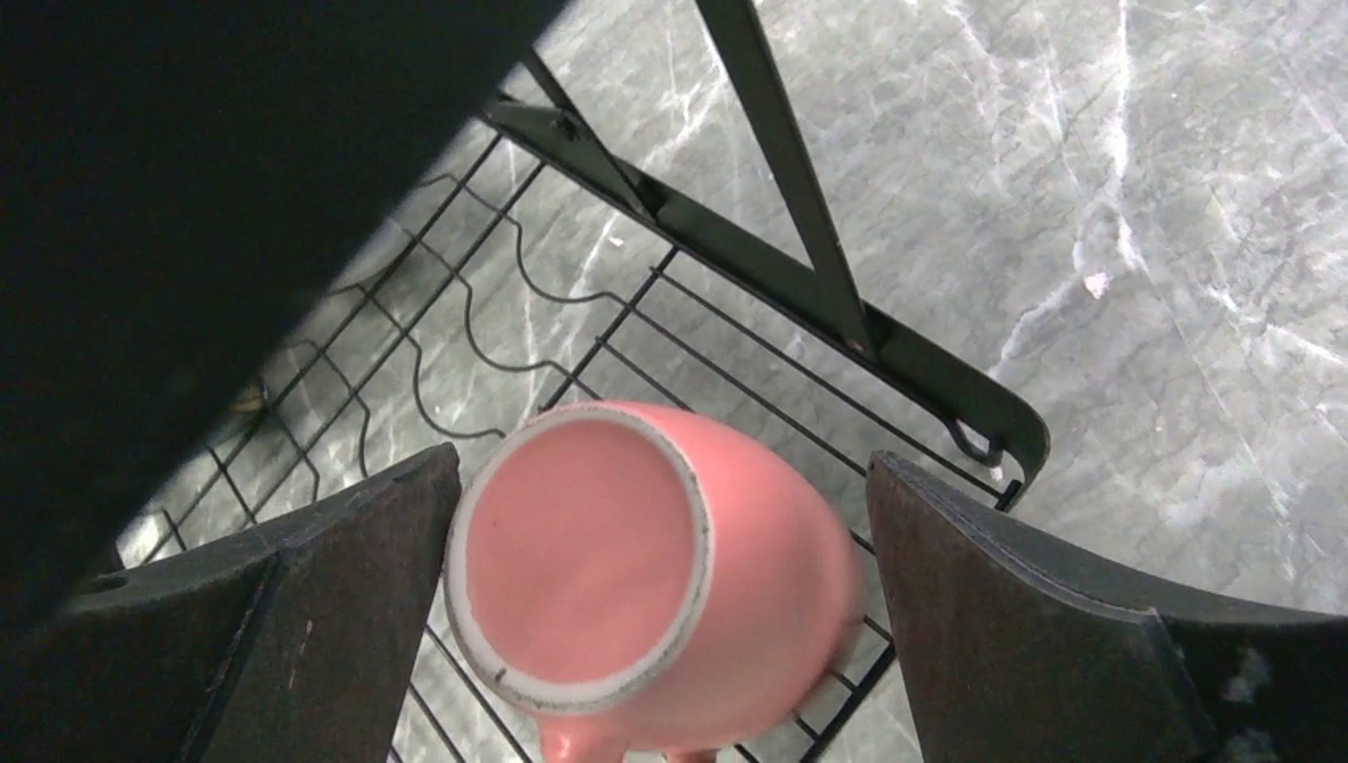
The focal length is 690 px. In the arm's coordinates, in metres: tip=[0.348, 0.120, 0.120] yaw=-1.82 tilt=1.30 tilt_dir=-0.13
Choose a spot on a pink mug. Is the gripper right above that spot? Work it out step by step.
Pink mug: at (601, 628)
Where the gripper would land: (660, 464)
Error right in the image ≈ -0.001 m
Error up in the image ≈ -0.034 m
Image right, in the arm's axes = (cos(yaw), sin(yaw)) = (cos(-1.82), sin(-1.82)) = (-0.247, -0.969)
Image up, in the arm's axes = (-sin(yaw), cos(yaw)) = (0.969, -0.247)
Move = error right × image right + error up × image up = -0.001 × (-0.247, -0.969) + (-0.034) × (0.969, -0.247) = (-0.033, 0.009) m
Target = tip + move = (0.348, 0.120) + (-0.033, 0.009) = (0.315, 0.129) m
Distance to move = √((-0.033)² + 0.009²) = 0.034 m
Lined up (within 0.02 m)? 0.034 ≥ 0.02, so no
